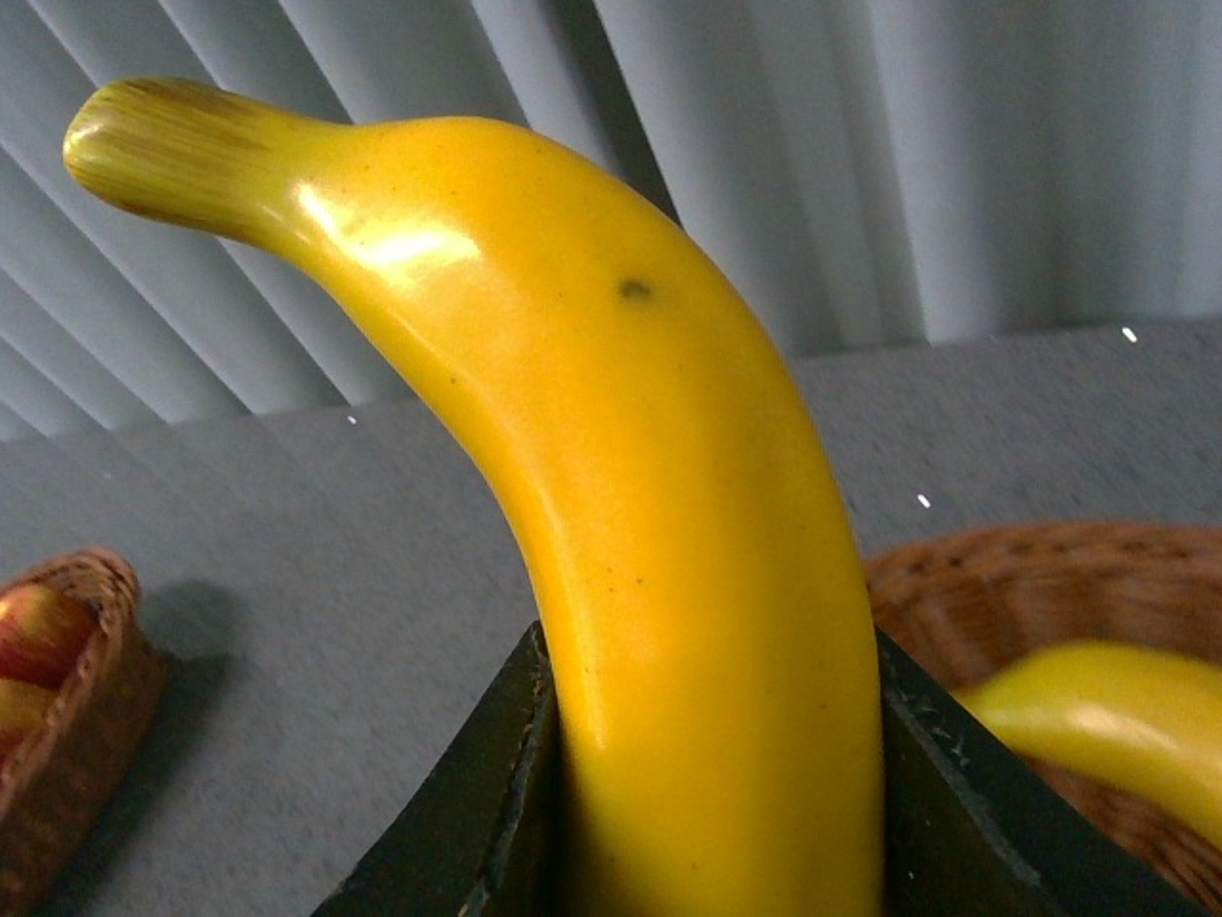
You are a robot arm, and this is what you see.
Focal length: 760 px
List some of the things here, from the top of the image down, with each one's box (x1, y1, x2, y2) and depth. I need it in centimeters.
brown wicker basket: [867, 522, 1222, 915], 23.2 cm
brown wicker basket: [0, 548, 166, 915], 36.8 cm
red apple: [0, 583, 97, 690], 44.3 cm
red apple: [0, 678, 55, 764], 39.8 cm

